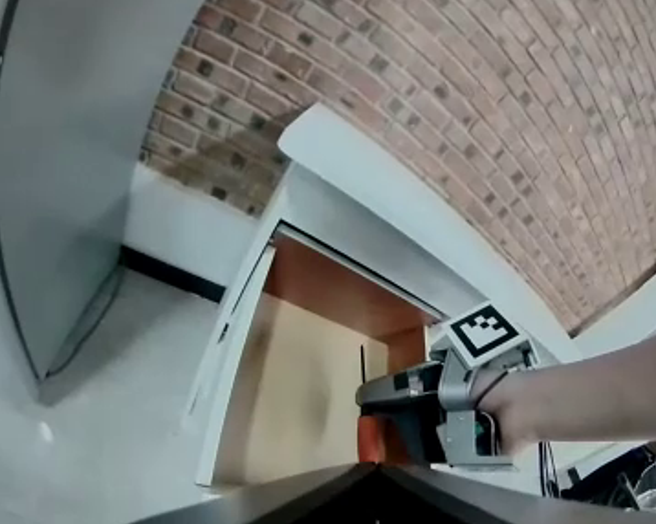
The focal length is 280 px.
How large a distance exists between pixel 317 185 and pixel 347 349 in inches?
11.20

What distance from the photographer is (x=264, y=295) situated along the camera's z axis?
1.439 ft

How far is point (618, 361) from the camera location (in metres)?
0.135

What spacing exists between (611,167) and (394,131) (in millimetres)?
884

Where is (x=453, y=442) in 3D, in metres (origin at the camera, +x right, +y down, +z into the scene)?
(0.108, 0.156, 0.192)

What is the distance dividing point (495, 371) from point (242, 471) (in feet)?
1.016

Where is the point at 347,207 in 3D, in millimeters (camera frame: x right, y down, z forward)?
(20, -60, 310)

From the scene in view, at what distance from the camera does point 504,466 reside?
0.159 m

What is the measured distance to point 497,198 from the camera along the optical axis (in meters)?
0.882

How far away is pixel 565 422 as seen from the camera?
0.145 meters

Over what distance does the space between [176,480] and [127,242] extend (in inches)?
29.45

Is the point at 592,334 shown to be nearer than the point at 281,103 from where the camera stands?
No

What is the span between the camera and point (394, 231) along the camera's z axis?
321 millimetres

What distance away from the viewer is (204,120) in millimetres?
747

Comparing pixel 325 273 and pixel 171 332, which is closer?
pixel 325 273

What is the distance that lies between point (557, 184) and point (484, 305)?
3.122 feet

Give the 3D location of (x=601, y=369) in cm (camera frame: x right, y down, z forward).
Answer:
(21.2, 7.3, 14.2)

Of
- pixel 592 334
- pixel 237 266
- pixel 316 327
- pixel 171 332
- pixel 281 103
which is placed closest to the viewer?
pixel 316 327

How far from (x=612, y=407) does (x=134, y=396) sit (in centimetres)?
95.6

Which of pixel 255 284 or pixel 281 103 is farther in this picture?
pixel 281 103

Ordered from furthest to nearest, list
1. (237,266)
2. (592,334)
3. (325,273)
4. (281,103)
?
(592,334), (237,266), (281,103), (325,273)

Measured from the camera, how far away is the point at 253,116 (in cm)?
75.0

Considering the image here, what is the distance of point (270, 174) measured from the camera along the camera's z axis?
2.761ft
